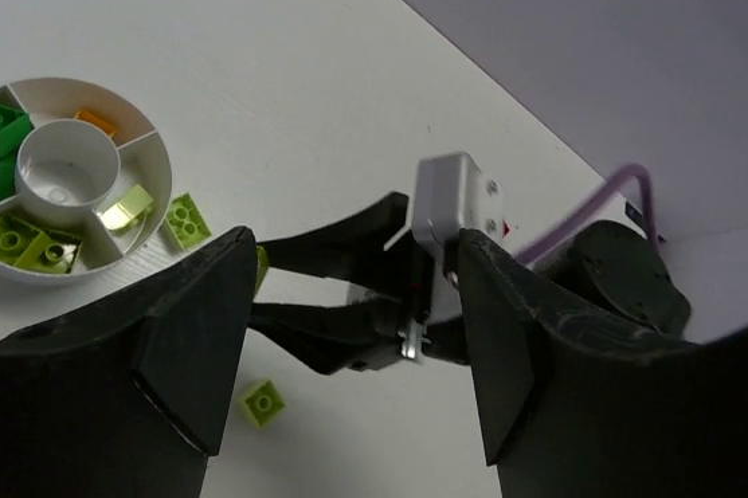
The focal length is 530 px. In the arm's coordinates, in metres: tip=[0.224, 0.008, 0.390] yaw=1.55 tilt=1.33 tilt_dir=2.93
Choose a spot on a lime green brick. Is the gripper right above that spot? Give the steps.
Lime green brick: pixel (259, 403)
Going straight down, the gripper lands at: (92, 335)
Error right in the image ≈ 0.149 m
Error up in the image ≈ -0.051 m
Image right, in the arm's axes = (cos(yaw), sin(yaw)) = (cos(1.55), sin(1.55)) = (0.021, 1.000)
Image up, in the arm's axes = (-sin(yaw), cos(yaw)) = (-1.000, 0.021)
Move = error right × image right + error up × image up = 0.149 × (0.021, 1.000) + (-0.051) × (-1.000, 0.021) = (0.054, 0.148) m
Target = tip + move = (0.224, 0.008) + (0.054, 0.148) = (0.278, 0.156) m
Length of the move = √(0.054² + 0.148²) = 0.158 m
Lined up (within 0.02 m)? 0.158 ≥ 0.02, so no
